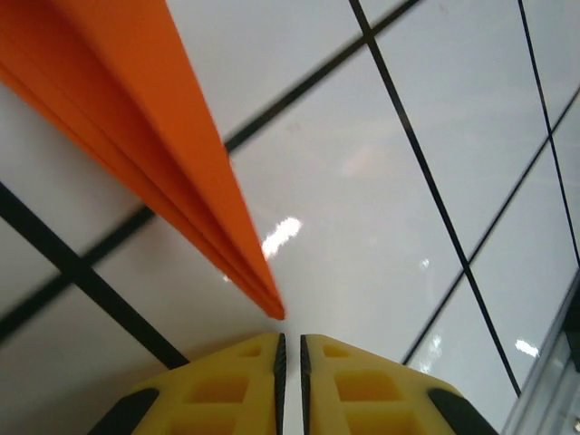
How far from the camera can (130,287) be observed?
74mm

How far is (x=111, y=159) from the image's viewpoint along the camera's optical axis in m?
0.065

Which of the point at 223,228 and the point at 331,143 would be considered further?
the point at 331,143

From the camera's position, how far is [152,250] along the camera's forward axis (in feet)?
0.251

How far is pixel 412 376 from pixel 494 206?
12.2 centimetres

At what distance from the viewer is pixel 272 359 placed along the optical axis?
0.075 metres

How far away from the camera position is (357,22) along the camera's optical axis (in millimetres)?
105

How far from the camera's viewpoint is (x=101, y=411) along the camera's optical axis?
2.87 inches

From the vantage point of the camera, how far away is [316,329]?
105mm

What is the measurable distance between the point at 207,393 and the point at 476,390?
0.477ft

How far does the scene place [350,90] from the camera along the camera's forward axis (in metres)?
0.106

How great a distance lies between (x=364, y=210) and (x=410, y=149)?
30mm

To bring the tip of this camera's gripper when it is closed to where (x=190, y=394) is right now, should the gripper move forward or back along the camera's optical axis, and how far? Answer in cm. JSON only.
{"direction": "back", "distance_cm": 2.8}

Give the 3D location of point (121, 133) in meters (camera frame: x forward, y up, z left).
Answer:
(0.064, 0.015, 0.030)

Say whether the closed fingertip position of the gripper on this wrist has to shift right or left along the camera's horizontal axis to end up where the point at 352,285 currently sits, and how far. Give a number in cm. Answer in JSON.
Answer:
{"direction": "right", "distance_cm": 1.8}

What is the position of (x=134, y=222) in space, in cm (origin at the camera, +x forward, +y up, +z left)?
(7.4, -0.1, 3.2)

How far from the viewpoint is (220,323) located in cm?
8.7

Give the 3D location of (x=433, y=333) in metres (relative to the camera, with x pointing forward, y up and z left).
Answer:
(0.140, -0.045, -0.057)

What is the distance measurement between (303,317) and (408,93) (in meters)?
0.081

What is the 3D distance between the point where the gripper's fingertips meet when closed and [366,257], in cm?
3.8

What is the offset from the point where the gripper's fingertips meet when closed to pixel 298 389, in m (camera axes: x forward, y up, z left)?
(0.009, -0.014, -0.002)

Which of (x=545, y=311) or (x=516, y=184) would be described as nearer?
(x=516, y=184)

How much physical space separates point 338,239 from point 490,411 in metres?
0.139

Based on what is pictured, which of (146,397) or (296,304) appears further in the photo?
(296,304)

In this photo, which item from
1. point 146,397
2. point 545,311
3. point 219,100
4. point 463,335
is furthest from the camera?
point 545,311

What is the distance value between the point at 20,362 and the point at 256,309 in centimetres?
4.9

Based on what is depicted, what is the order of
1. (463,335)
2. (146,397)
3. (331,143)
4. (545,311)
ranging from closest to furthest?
(146,397) → (331,143) → (463,335) → (545,311)
